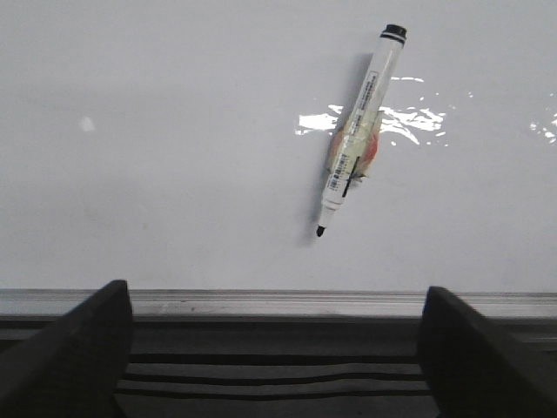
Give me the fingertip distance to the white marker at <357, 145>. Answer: 17 cm
